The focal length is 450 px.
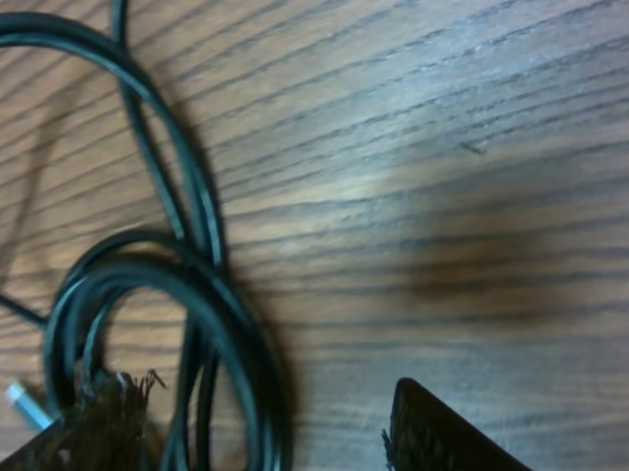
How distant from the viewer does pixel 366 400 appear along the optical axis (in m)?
0.14

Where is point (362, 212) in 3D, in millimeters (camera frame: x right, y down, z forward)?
(13, -6, 129)

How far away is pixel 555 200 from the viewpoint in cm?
11.6

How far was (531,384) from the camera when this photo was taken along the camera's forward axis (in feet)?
0.40

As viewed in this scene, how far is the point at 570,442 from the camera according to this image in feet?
0.40

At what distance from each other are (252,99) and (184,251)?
0.05 meters

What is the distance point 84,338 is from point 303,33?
0.412 feet

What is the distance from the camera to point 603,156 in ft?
0.37

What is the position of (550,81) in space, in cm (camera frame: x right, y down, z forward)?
(5.7, -3.7, 11.3)

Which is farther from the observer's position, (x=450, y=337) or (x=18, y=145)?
(x=18, y=145)

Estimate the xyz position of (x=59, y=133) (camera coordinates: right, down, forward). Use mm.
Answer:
(-93, -37, 154)

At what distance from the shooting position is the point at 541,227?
0.385ft

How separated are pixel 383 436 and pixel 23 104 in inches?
6.73

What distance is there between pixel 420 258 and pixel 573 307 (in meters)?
0.04

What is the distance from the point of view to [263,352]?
0.446 feet

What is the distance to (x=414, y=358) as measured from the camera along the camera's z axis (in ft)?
0.43

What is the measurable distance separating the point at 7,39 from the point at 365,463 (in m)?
0.16

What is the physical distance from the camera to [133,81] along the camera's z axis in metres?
0.13

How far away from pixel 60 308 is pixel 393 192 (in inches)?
4.54

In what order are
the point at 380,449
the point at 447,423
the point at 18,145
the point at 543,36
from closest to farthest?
the point at 447,423
the point at 543,36
the point at 380,449
the point at 18,145

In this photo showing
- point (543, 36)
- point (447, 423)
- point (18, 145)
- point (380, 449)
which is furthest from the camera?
point (18, 145)

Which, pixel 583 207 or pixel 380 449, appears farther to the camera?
pixel 380 449
